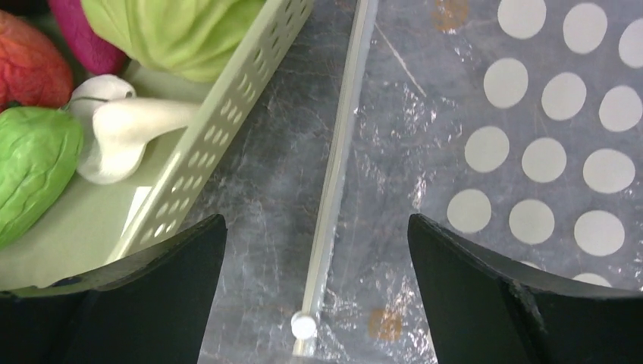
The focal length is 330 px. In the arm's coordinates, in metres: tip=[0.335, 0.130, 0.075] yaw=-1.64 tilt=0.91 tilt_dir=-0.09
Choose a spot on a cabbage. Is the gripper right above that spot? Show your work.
Cabbage: at (180, 36)
Going straight down, the gripper lands at: (314, 210)
Offset right in the picture ≈ -0.059 m
Offset up in the picture ≈ 0.079 m
Picture right, in the arm's axes = (cos(yaw), sin(yaw)) = (cos(-1.64), sin(-1.64)) = (-0.069, -0.998)
Picture up, in the arm's axes = (-sin(yaw), cos(yaw)) = (0.998, -0.069)
Move = offset right × picture right + offset up × picture up = -0.059 × (-0.069, -0.998) + 0.079 × (0.998, -0.069) = (0.083, 0.053) m
Target = tip + move = (0.335, 0.130) + (0.083, 0.053) = (0.418, 0.183) m
Length of the move = √(0.083² + 0.053²) = 0.098 m
Lined up (within 0.02 m)? 0.098 ≥ 0.02, so no
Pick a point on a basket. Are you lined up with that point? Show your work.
Basket: at (108, 220)
Going straight down, the gripper lands at: (314, 210)
Offset right in the picture ≈ -0.132 m
Offset up in the picture ≈ -0.006 m
Picture right, in the arm's axes = (cos(yaw), sin(yaw)) = (cos(-1.64), sin(-1.64)) = (-0.069, -0.998)
Picture up, in the arm's axes = (-sin(yaw), cos(yaw)) = (0.998, -0.069)
Move = offset right × picture right + offset up × picture up = -0.132 × (-0.069, -0.998) + (-0.006) × (0.998, -0.069) = (0.003, 0.132) m
Target = tip + move = (0.335, 0.130) + (0.003, 0.132) = (0.338, 0.262) m
Length of the move = √(0.003² + 0.132²) = 0.132 m
Lined up (within 0.02 m)? 0.132 ≥ 0.02, so no
